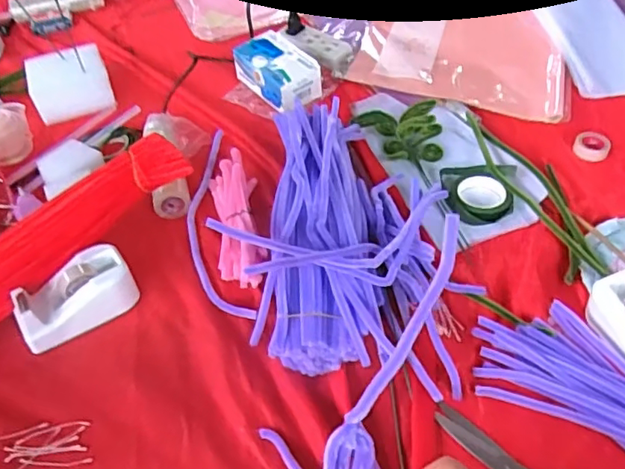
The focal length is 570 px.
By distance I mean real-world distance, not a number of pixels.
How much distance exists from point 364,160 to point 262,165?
116 mm

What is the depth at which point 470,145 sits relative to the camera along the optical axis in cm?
66.1

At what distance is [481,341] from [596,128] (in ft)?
1.096

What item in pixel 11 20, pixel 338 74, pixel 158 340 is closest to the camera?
pixel 158 340

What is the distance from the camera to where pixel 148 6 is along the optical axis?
93.3 centimetres

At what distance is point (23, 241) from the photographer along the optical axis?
492mm

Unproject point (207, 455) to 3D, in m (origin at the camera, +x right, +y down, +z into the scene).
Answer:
(-0.081, 0.171, 0.442)

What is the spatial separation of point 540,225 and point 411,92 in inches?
9.94

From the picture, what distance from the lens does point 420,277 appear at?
0.518 meters

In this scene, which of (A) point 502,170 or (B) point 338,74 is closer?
(A) point 502,170

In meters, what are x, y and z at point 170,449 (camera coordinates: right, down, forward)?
(-0.111, 0.169, 0.447)

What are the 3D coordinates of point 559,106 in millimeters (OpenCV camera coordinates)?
(301, -156, 696)

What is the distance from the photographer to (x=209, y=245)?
22.23 inches

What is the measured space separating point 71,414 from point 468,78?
58.5 centimetres

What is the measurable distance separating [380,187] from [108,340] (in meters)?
0.302

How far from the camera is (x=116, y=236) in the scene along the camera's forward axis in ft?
1.901

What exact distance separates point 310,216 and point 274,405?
0.563ft

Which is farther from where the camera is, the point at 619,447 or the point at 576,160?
the point at 576,160

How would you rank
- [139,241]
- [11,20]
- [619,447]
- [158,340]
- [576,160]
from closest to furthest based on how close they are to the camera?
[619,447] < [158,340] < [139,241] < [576,160] < [11,20]

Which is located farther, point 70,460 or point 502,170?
point 502,170

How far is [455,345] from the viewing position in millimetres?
495

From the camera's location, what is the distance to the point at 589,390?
44.9cm

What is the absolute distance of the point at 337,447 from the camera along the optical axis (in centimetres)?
30.9
